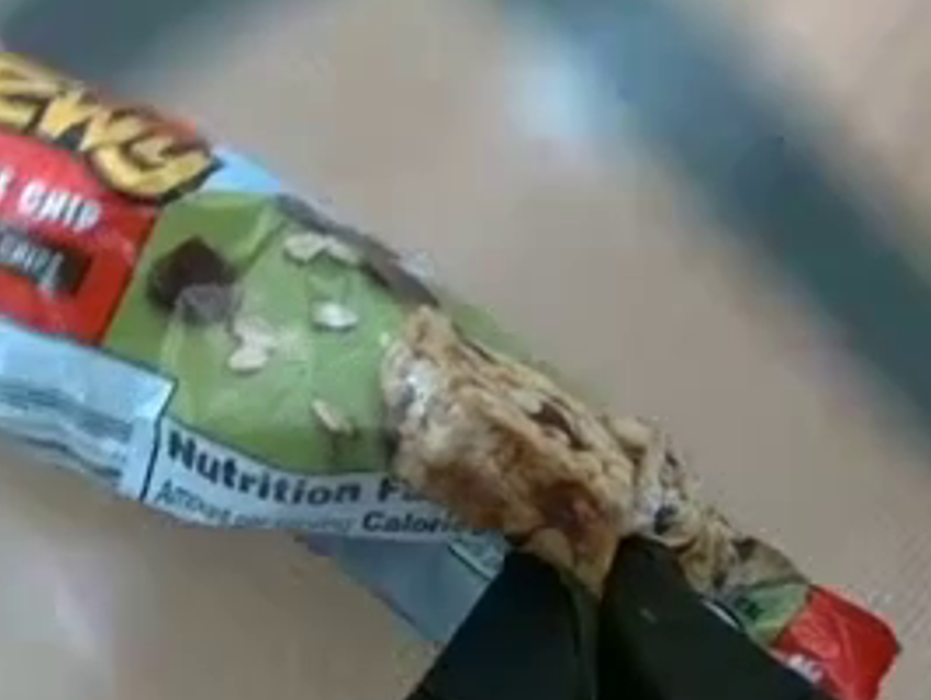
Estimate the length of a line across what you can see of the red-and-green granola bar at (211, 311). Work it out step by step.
True size: about 3.2 cm
Edge pixels: (132, 495), (268, 180)
Size in the image = sqrt((268 - 132)^2 + (495 - 180)^2) = 343 px
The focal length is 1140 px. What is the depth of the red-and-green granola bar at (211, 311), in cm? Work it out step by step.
Distance from the camera = focal length * true size / size in the image = 1140 * 3.2 / 343 = 10.6 cm
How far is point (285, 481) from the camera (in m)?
0.10
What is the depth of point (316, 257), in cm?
10.6
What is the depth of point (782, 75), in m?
0.17
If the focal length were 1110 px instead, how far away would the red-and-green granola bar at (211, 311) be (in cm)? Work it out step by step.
Distance from the camera = focal length * true size / size in the image = 1110 * 3.2 / 343 = 10.4 cm
